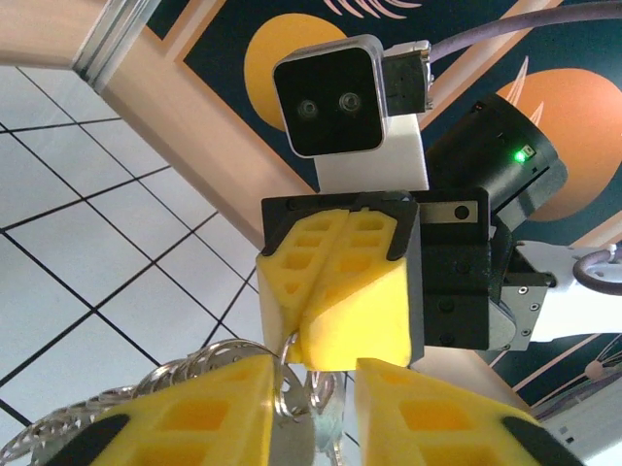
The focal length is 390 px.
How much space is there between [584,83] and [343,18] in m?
0.36

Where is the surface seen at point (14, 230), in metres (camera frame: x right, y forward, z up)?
(-0.256, 0.329, 0.004)

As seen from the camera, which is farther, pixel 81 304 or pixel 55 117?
pixel 55 117

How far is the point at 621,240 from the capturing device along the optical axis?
0.61 m

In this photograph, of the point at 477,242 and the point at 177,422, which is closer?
the point at 177,422

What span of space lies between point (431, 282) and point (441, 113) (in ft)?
1.62

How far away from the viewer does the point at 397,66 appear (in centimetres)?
15.0

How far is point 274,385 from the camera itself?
0.09 m

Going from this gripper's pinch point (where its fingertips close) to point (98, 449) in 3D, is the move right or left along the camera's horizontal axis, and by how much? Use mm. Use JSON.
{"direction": "left", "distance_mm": 32}

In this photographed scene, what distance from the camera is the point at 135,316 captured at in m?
0.36

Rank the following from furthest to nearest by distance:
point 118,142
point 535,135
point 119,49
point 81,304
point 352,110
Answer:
point 119,49 → point 118,142 → point 81,304 → point 535,135 → point 352,110

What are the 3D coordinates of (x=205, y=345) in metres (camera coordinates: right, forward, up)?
(-0.109, 0.402, -0.115)

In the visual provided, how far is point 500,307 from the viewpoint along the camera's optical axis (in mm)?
243

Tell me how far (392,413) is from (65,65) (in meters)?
0.71

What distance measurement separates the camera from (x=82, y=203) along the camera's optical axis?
1.338ft

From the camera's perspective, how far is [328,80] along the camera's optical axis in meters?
0.15

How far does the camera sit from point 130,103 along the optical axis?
657mm

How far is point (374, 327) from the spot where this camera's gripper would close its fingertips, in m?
0.02

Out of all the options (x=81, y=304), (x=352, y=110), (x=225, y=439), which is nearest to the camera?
(x=225, y=439)

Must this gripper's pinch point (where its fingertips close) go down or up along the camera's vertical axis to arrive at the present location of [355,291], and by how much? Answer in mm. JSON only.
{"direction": "up", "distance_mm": 19}

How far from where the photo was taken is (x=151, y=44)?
61.7 centimetres

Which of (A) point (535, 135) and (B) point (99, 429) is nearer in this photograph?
(B) point (99, 429)

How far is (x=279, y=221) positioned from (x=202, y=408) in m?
0.11

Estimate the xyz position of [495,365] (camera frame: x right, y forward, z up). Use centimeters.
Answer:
(35.1, 72.0, -24.6)

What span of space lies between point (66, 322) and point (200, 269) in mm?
183

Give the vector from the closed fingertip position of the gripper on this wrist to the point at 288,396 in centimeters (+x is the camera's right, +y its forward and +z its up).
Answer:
(-0.7, 0.4, -0.7)

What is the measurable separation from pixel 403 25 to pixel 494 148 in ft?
1.41
